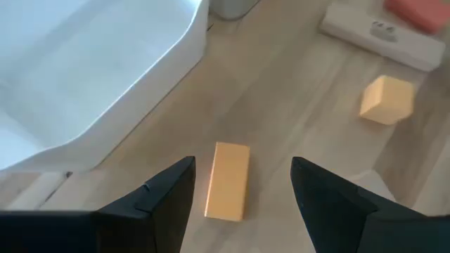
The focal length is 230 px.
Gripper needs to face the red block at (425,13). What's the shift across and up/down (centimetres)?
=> In its own frame, the gripper should go toward the red block at (425,13) by 19.7 centimeters to the right and 8.8 centimeters up.
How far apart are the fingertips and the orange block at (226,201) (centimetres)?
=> Measured at the fingertips, my distance to the orange block at (226,201) is 7.2 centimeters.
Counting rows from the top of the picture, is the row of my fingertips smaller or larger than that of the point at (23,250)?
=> The row number is smaller for the fingertips.
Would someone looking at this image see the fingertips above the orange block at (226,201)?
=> Yes.
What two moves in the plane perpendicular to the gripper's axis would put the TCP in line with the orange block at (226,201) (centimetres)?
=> To line the gripper up with the orange block at (226,201) in its own frame, it should move 1.1 centimeters to the left and 5.5 centimeters down.
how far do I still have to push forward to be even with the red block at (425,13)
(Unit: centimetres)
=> Along the gripper's pointing direction, the red block at (425,13) lies ahead of the fingertips by 16.7 centimeters.
